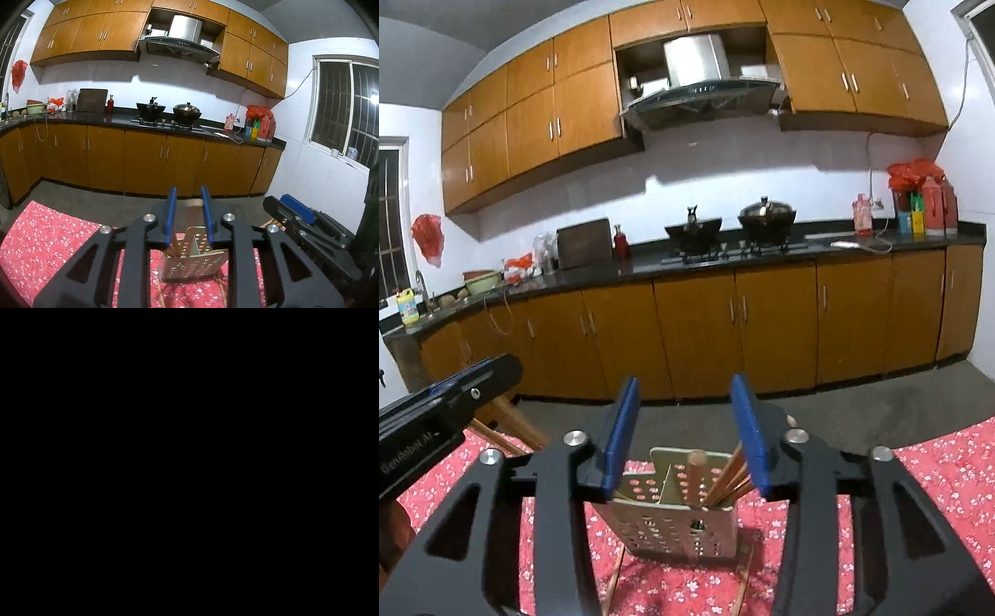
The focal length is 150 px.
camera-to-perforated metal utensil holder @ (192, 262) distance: 0.2 meters
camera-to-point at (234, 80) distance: 1.7 meters
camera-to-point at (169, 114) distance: 1.7 meters
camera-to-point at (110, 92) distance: 1.5 meters
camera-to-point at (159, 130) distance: 1.2 meters
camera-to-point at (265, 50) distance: 1.4 meters
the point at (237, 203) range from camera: 1.7 meters
